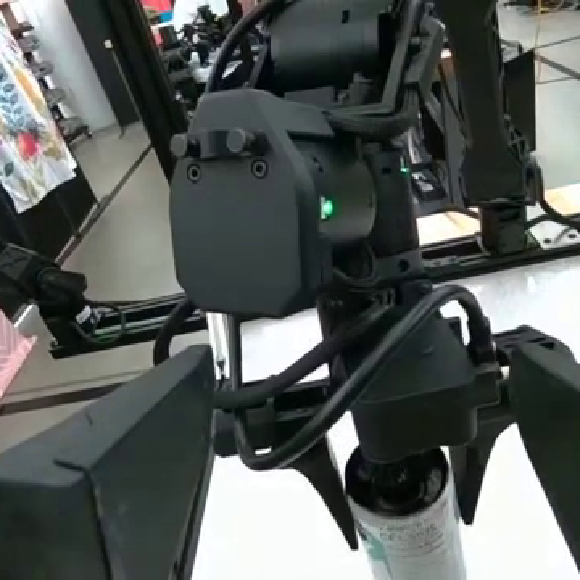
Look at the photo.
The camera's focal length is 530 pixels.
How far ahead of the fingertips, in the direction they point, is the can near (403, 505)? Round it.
That'd be 10 centimeters.
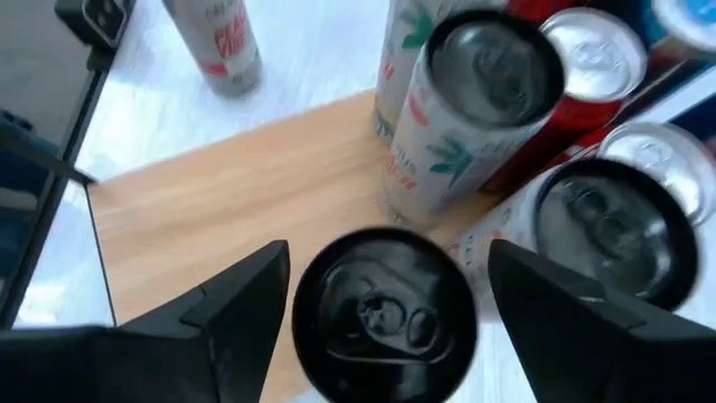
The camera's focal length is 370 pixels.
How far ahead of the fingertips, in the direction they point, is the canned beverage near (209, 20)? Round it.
That'd be 20 centimeters.
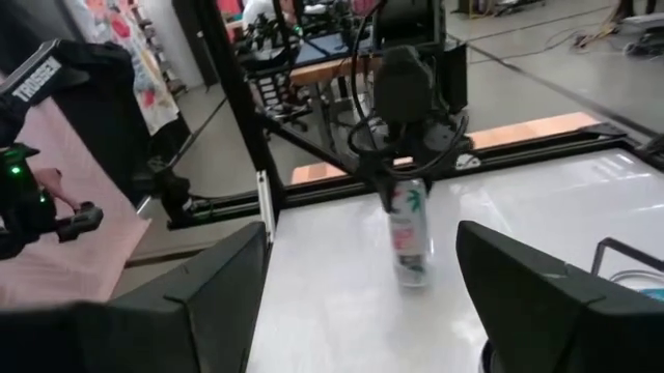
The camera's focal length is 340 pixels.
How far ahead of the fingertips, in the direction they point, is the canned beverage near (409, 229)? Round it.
That'd be 34 centimeters.
